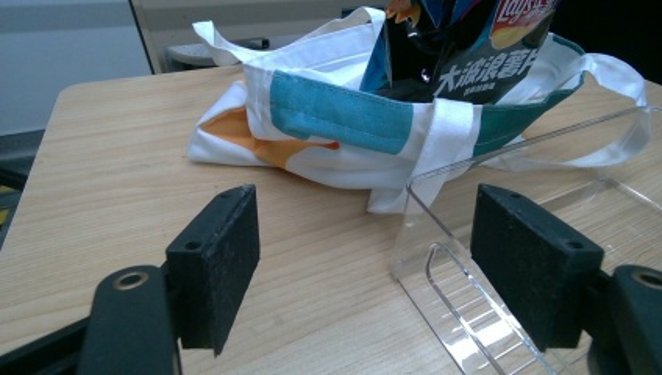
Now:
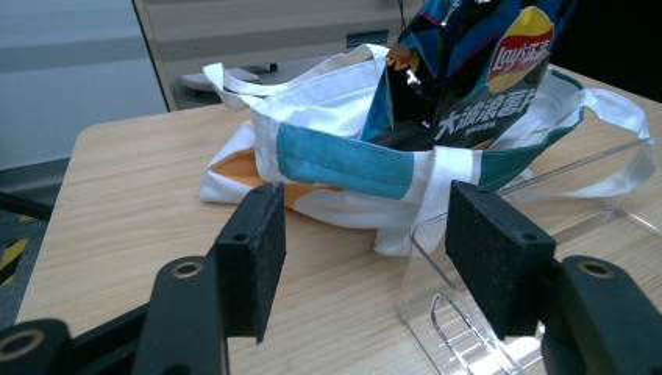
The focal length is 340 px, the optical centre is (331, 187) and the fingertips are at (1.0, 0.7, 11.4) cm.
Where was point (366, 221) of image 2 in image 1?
[360, 180]
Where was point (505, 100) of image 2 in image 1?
[506, 60]
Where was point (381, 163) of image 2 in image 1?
[379, 114]
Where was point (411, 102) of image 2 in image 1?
[411, 57]
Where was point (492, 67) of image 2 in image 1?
[497, 19]
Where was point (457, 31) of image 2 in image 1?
out of view
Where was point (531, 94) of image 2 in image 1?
[533, 55]
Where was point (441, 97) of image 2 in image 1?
[442, 49]
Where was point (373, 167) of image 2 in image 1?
[371, 119]
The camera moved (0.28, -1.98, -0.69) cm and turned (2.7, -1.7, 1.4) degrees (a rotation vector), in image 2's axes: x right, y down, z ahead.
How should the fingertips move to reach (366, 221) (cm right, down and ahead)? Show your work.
Same point in image 1: (360, 180)
Lens distortion: small
With the camera's turn undone = (360, 180) rotated by (-2.7, 1.7, -1.4) degrees = (370, 195)
Disparity in y = 195 − 221 = -26 px
Pixels from centre = 195 − 187 = 8 px
Depth = (focal length × move down − pixels from centre × move ahead) ÷ disparity = (340 × (-1.98) − 8 × (-0.69)) ÷ (-26) = (-673.2 − (-5.52)) ÷ (-26) = -667.68 ÷ (-26) = 25.7 cm
Right of the camera = (x − centre x) × depth ÷ focal length = (366 − 331) × 25.7 ÷ 340 = 2.6 cm
Down from the camera = (y − centre y) × depth ÷ focal length = (221 − 187) × 25.7 ÷ 340 = 2.6 cm
Offset = (right, down, depth) − fingertips = (2.6, 2.6, 25.7) − (1.0, 0.7, 11.4) = (1.6, 1.9, 14.3) cm
Between the fingers? no
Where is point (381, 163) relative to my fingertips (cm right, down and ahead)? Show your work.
Same point in image 1: (379, 114)
Lens distortion: small
With the camera's turn undone = (379, 114) rotated by (-2.7, 1.7, -1.4) degrees = (387, 129)
Disparity in y = 129 − 163 = -34 px
Pixels from centre = 129 − 187 = -58 px
Depth = (focal length × move down − pixels from centre × move ahead) ÷ disparity = (340 × (-1.98) − (-58) × (-0.69)) ÷ (-34) = (-673.2 − 40.02) ÷ (-34) = -713.22 ÷ (-34) = 21.0 cm
Right of the camera = (x − centre x) × depth ÷ focal length = (381 − 331) × 21.0 ÷ 340 = 3.1 cm
Down from the camera = (y − centre y) × depth ÷ focal length = (163 − 187) × 21.0 ÷ 340 = -1.5 cm
Offset = (right, down, depth) − fingertips = (3.1, -1.5, 21.0) − (1.0, 0.7, 11.4) = (2.1, -2.2, 9.6) cm
Between the fingers? no
